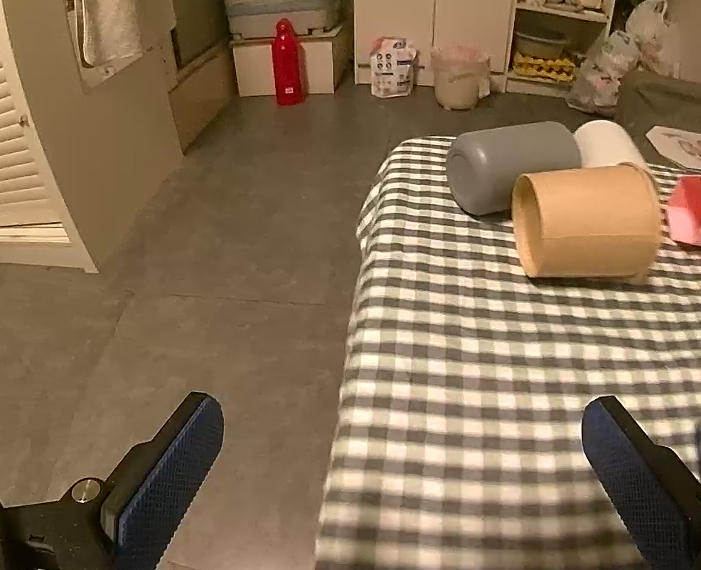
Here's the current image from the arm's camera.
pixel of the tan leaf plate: can't see any tan leaf plate
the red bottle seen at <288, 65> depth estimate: 1672 mm
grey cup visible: yes
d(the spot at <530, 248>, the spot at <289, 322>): 697 mm
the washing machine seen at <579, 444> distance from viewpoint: washing machine not found
